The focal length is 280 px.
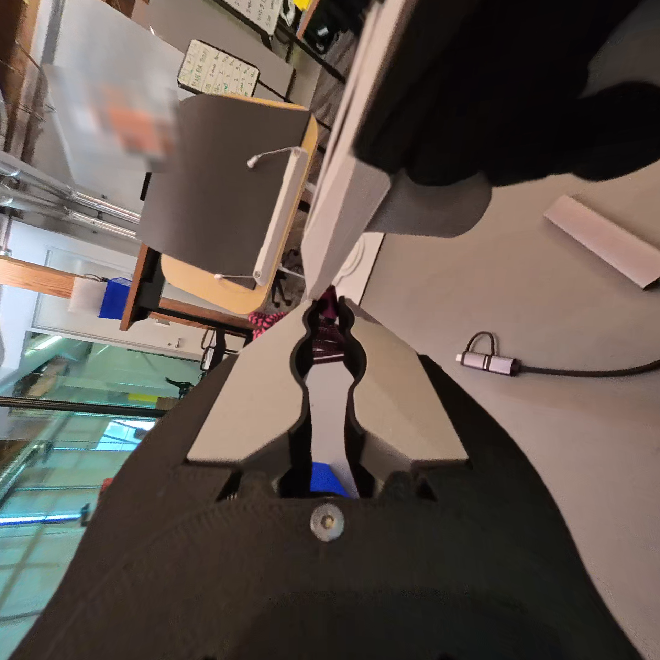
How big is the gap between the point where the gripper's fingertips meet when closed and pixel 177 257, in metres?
0.470

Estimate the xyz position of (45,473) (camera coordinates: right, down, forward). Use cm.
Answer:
(-470.9, 236.7, 457.8)

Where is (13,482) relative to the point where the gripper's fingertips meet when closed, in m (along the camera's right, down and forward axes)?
(-4.872, 2.368, 4.112)

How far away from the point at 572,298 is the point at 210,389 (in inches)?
10.80

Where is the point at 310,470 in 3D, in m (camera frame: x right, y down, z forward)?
(-0.029, 0.209, 0.411)

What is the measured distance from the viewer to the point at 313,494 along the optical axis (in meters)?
0.359

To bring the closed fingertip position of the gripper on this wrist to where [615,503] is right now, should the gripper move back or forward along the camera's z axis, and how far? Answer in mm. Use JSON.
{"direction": "forward", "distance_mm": 26}

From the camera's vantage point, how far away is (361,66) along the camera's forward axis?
9.2cm

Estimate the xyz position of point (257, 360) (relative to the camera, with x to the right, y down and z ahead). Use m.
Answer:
(-0.024, 0.010, 0.092)

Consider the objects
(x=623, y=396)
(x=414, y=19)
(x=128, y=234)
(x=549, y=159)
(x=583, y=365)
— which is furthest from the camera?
(x=128, y=234)

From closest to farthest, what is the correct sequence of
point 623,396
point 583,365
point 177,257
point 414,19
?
point 414,19
point 623,396
point 583,365
point 177,257

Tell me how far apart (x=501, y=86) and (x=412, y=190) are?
0.104 feet

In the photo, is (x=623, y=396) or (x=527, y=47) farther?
(x=623, y=396)

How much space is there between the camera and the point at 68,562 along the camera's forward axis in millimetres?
3921

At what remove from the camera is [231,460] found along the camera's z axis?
0.206ft

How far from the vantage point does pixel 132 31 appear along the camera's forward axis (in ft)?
11.041

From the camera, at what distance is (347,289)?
1.764 ft

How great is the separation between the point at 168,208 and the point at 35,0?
4.793 m

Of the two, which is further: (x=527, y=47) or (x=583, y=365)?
(x=583, y=365)

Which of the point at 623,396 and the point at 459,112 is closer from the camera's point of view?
the point at 459,112

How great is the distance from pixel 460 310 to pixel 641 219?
14.8 centimetres

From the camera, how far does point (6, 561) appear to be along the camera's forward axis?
3.716 m

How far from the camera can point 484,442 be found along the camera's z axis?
0.067m

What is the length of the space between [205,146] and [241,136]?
8.2cm

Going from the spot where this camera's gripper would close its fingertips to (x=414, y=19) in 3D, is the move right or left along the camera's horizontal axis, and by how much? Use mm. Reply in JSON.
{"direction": "right", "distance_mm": 16}

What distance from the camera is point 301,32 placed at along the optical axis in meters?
2.044

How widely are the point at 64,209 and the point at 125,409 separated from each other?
324.7 centimetres
